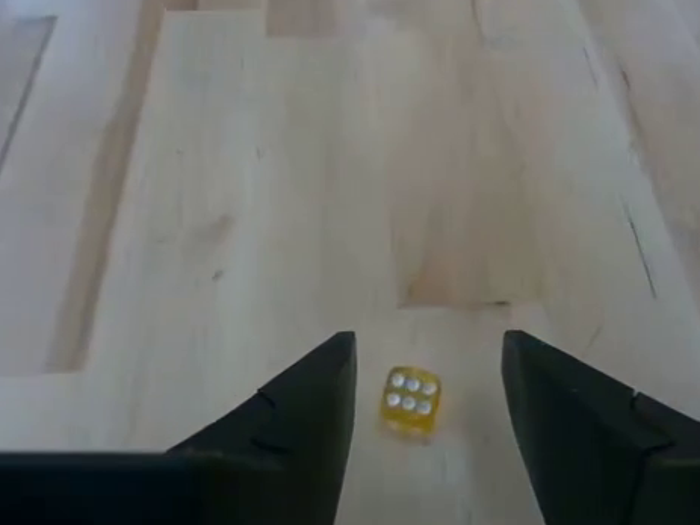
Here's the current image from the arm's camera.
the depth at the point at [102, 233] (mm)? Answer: That's 161 millimeters.
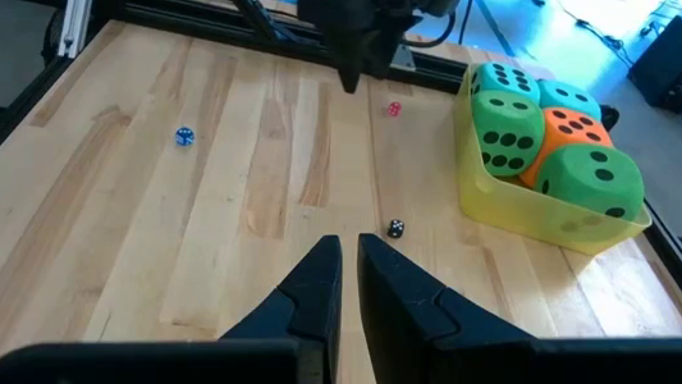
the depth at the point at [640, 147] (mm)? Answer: That's 2708 millimeters.
